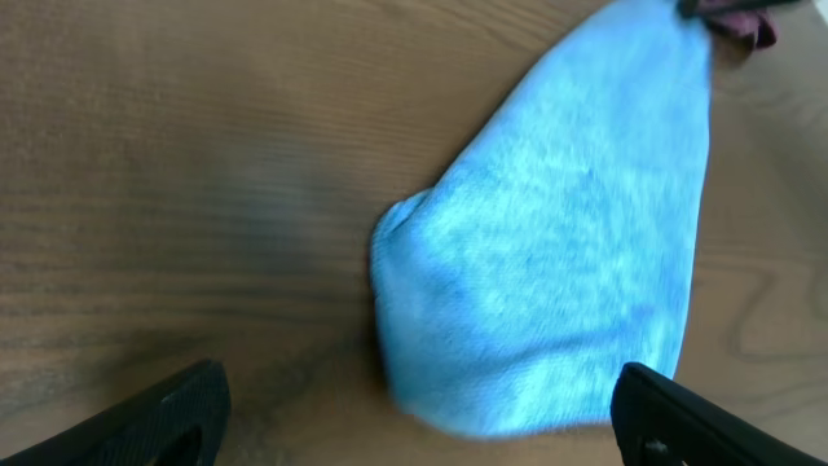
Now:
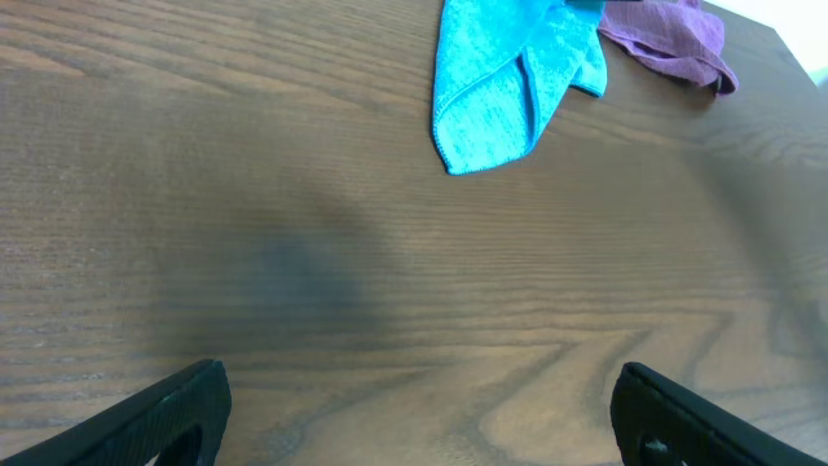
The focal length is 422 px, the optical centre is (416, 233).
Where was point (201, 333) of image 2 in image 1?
[181, 247]
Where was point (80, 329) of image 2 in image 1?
[19, 229]
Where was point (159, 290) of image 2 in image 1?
[128, 191]
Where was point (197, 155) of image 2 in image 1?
[180, 38]
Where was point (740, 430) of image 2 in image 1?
on the gripper
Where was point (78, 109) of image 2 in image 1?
out of view
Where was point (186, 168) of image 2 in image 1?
[166, 51]
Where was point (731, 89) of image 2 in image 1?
[770, 43]
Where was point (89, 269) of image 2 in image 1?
[34, 157]
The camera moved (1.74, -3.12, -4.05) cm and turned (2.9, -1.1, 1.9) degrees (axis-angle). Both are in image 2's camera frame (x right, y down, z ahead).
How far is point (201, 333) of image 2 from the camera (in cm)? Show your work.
Same point in image 1: (181, 247)
Lens distortion: small
Corrected for the turn = (181, 247) rotated by (-2.9, 1.1, -1.9) degrees = (192, 276)
Parallax in y = 276 - 333 = -57 px
Pixels from centre = 276 - 233 = 43 px
Depth = (focal length · move down - pixels from centre · move ahead) / parallax = (422 · (-3.12) - 43 · (-4.05)) / (-57) = (-1316.64 - (-174.15)) / (-57) = -1142.49 / (-57) = 20.0 cm
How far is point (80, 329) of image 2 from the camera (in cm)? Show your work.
Same point in image 1: (19, 229)
Lens distortion: small
Corrected for the turn = (19, 229) rotated by (-2.9, 1.1, -1.9) degrees = (34, 263)
Parallax in y = 263 - 329 = -66 px
Pixels from centre = 263 - 233 = 30 px
Depth = (focal length · move down - pixels from centre · move ahead) / parallax = (422 · (-3.12) - 30 · (-4.05)) / (-66) = (-1316.64 - (-121.5)) / (-66) = -1195.14 / (-66) = 18.1 cm
